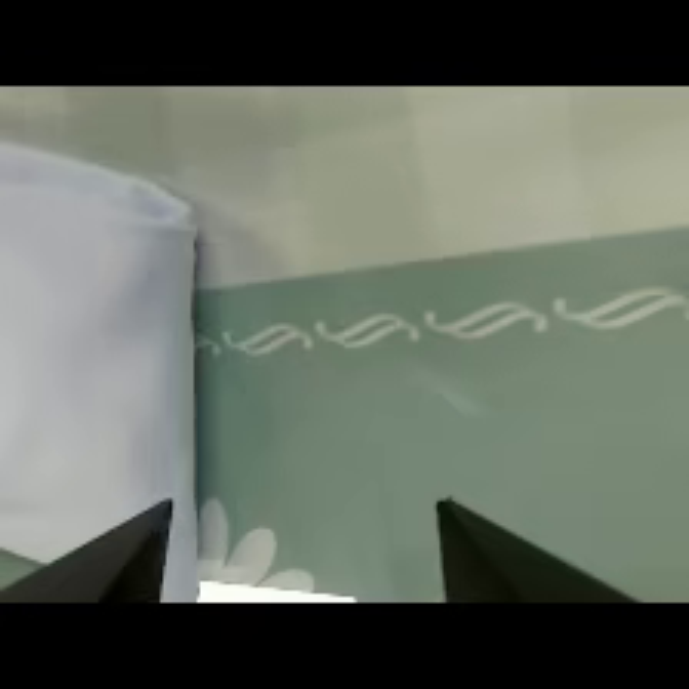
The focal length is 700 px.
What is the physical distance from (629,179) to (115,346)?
182 mm

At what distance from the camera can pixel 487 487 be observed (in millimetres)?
214

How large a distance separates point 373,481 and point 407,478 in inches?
0.48

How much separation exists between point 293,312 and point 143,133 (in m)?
0.080

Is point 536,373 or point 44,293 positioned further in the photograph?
point 44,293

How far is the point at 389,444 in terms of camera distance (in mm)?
226

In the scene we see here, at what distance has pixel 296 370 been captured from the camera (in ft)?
0.774

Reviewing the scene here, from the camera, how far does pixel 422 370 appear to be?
0.214 meters

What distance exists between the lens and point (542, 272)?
0.189 m

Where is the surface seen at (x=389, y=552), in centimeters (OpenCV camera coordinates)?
(3.0, 5.7, 23.7)

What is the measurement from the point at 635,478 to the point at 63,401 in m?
0.213

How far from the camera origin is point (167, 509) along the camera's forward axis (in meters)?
0.189

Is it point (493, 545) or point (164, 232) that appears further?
point (164, 232)

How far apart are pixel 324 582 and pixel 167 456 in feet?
0.251

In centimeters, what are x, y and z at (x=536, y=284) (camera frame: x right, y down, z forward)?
(6.4, -2.7, 19.1)

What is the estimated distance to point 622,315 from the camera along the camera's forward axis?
0.598 ft

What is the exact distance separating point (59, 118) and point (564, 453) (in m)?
0.203

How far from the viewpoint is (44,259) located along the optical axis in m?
0.274

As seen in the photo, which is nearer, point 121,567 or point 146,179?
point 121,567

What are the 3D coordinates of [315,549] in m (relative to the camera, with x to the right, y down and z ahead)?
(0.006, 0.060, 0.253)

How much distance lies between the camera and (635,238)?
0.176 metres
